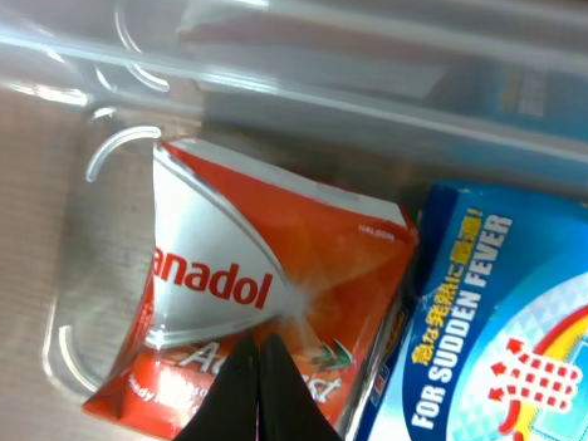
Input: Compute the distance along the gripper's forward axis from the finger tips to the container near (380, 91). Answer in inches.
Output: ~2.5in.
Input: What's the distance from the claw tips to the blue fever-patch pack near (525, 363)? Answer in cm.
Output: ~7.2cm.
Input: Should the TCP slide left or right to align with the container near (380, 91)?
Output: Right.
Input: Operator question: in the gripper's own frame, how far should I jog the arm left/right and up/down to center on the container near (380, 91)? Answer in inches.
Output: Right by 1.5in; up by 2.1in.
